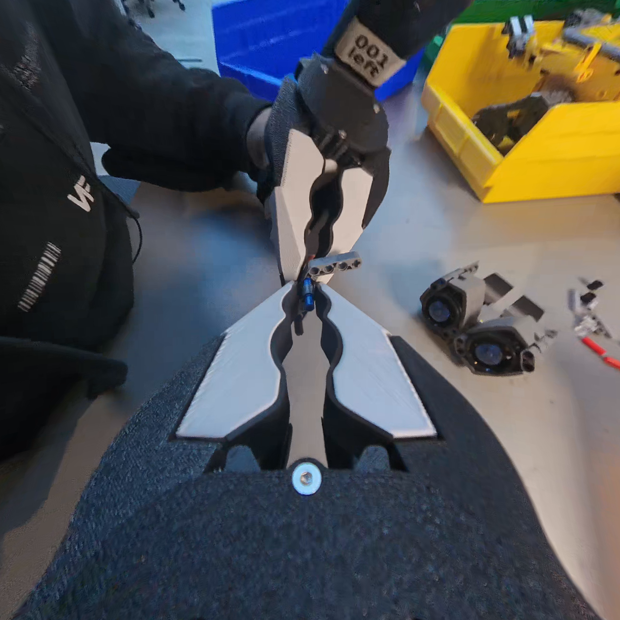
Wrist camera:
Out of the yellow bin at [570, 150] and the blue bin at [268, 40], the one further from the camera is the blue bin.
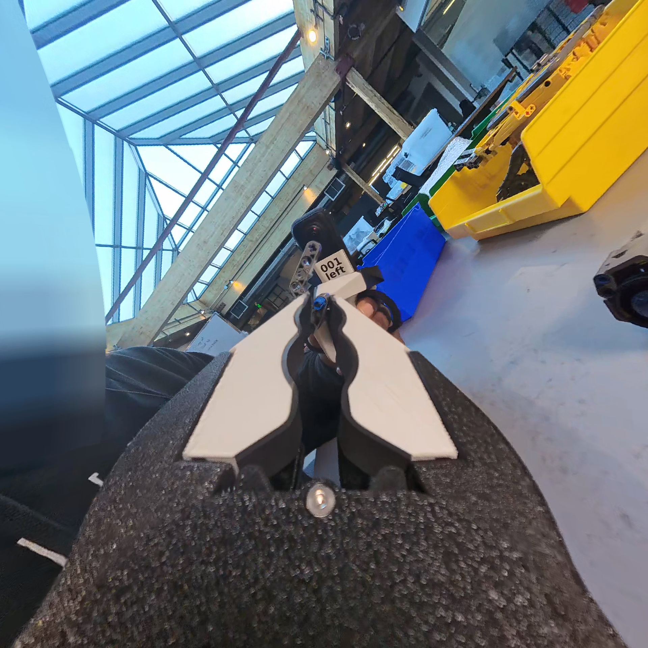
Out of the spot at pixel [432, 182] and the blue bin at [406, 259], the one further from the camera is the spot at pixel [432, 182].
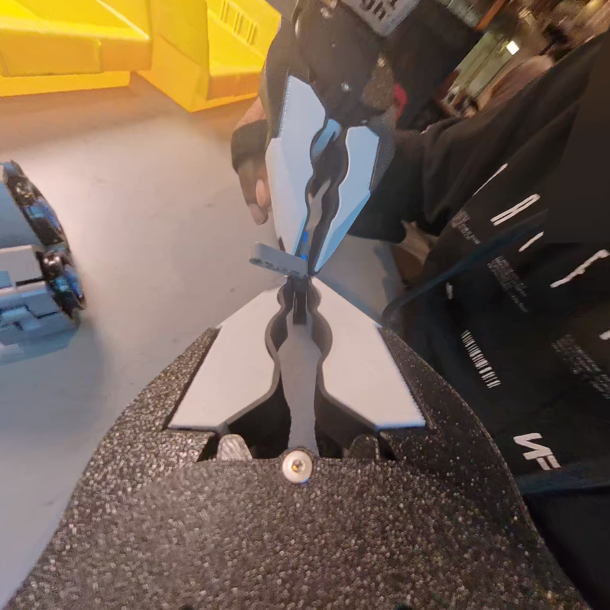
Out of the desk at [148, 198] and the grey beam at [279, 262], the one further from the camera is the desk.
